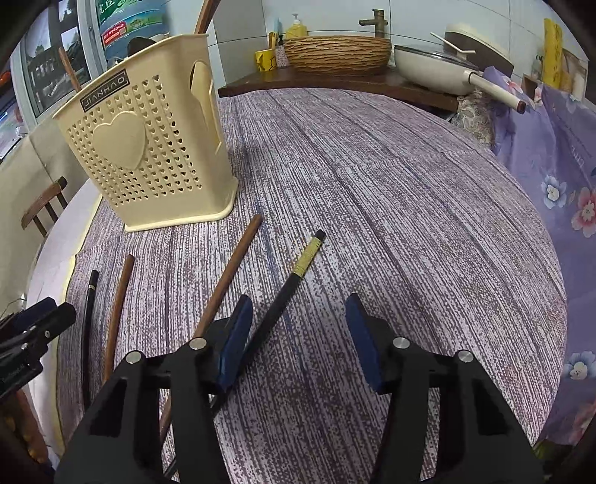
Prompt: Looking at this photo, would you say the surface at (x=339, y=101) is nearer to the camera than the surface at (x=273, y=64)?
A. No
B. Yes
Response: B

Prompt: Range to the surface at (x=421, y=342)?
A. 11.4 cm
B. 7.4 cm
Response: A

Prompt: distance from camera to the surface at (x=382, y=362)?
A. 11.1 cm
B. 6.7 cm
Response: B

